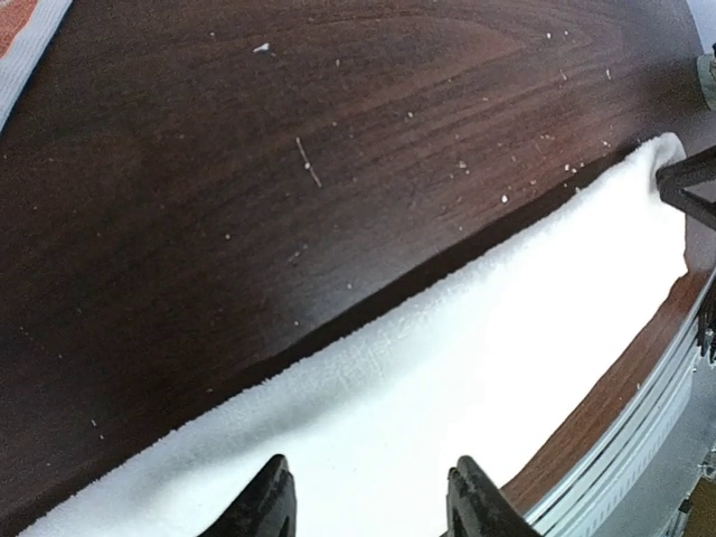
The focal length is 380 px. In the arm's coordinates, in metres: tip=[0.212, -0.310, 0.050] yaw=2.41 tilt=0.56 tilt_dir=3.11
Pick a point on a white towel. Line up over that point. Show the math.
White towel: pixel (476, 368)
Going straight down, the gripper lands at: (329, 425)
Error right in the image ≈ 0.066 m
Error up in the image ≈ 0.011 m
Image right, in the arm's axes = (cos(yaw), sin(yaw)) = (cos(2.41), sin(2.41)) = (-0.744, 0.668)
Image up, in the arm's axes = (-sin(yaw), cos(yaw)) = (-0.668, -0.744)
Move = error right * image right + error up * image up = 0.066 * (-0.744, 0.668) + 0.011 * (-0.668, -0.744) = (-0.056, 0.036) m
Target = tip + move = (0.212, -0.310) + (-0.056, 0.036) = (0.156, -0.274) m
Length of the move = sqrt((-0.056)^2 + 0.036^2) = 0.067 m
Lined up to begin with (within 0.02 m)? 0.067 >= 0.02, so no
